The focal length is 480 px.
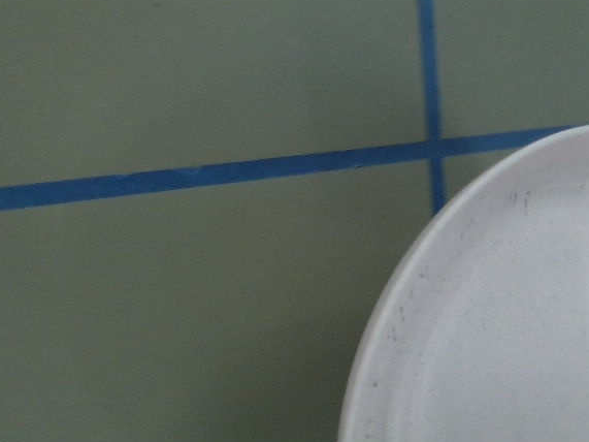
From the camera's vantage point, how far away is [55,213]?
212 millimetres

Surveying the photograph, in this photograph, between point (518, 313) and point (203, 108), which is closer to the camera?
point (518, 313)

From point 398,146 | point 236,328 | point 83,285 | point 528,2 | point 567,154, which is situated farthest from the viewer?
point 528,2

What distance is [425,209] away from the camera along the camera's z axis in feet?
0.88

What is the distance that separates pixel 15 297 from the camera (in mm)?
209

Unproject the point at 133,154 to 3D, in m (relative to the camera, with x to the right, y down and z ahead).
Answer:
(-0.073, -0.030, 0.221)

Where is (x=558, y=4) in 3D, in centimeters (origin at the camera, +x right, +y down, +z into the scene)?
(16.2, -13.3, 29.0)

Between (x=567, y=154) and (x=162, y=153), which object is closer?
(x=567, y=154)

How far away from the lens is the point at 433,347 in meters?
0.18

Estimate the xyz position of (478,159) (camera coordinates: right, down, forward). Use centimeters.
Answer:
(10.7, -3.6, 27.6)

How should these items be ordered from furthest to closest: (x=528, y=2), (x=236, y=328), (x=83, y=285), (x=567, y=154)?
(x=528, y=2) → (x=236, y=328) → (x=83, y=285) → (x=567, y=154)

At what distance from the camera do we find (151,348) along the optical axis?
226mm

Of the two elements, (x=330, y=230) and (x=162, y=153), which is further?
(x=330, y=230)

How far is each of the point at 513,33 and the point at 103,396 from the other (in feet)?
0.97

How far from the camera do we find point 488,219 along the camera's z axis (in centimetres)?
18.3

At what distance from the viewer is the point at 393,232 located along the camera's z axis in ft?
0.86

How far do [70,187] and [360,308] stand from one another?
0.504ft

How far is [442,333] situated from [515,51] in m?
0.19

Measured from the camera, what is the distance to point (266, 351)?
24.2cm

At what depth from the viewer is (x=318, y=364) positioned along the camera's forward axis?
0.821 ft

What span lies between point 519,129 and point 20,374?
0.955ft

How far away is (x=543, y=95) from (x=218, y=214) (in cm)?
21.0

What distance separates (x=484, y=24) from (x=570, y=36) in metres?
0.07
